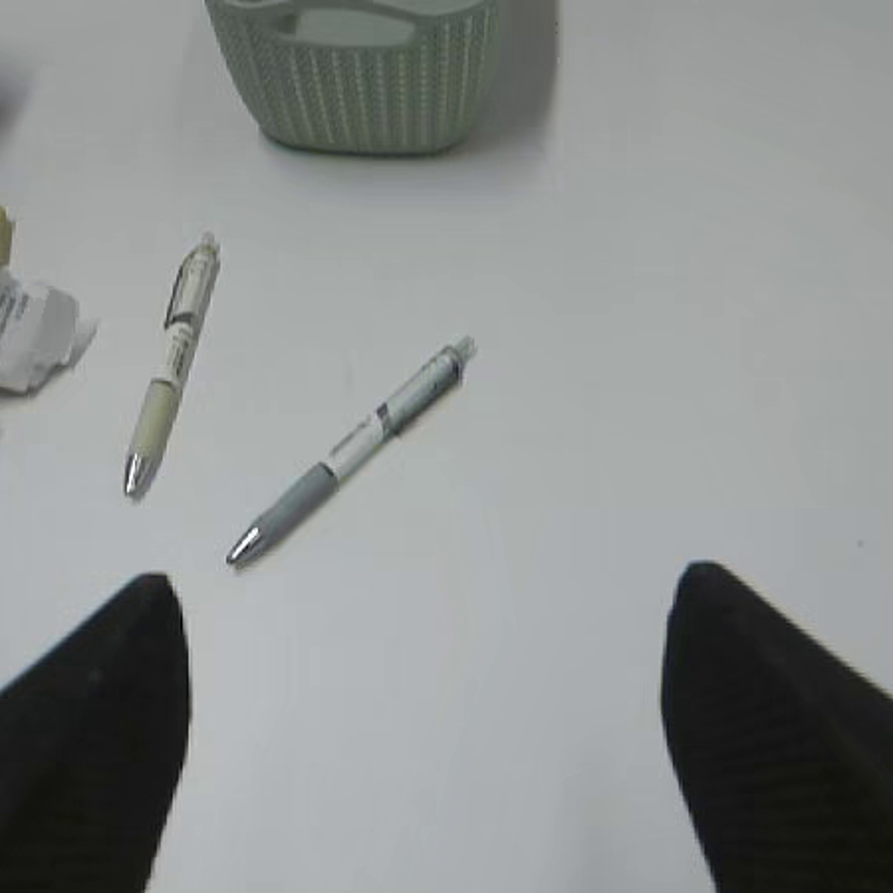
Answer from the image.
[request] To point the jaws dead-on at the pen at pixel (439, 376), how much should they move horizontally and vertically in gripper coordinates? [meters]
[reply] Go 0.009 m to the right and 0.076 m down.
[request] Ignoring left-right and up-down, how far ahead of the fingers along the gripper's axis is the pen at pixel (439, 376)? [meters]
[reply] Still 0.294 m.
